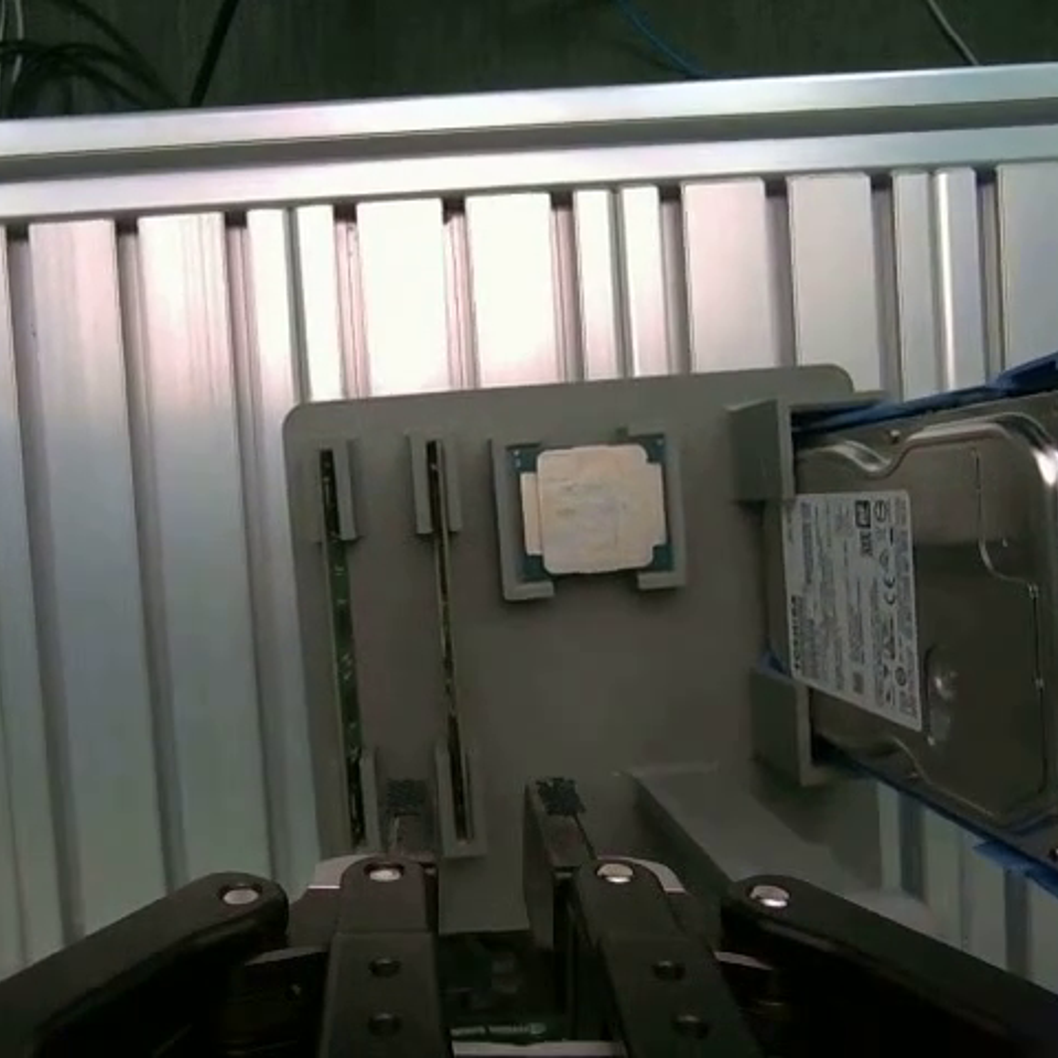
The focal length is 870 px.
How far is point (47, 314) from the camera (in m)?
0.313
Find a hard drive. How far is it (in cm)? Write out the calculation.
Location: (953, 560)
Edge pixels: (954, 397), (954, 814)
Apparent size = 814 − 397 = 417 px
Physical size ≈ 10.0 cm
Distance = focal length × physical size ÷ apparent size = 870 × 10.0 ÷ 417 = 20.9 cm
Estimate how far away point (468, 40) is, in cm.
112.3
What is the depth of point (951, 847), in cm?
32.7
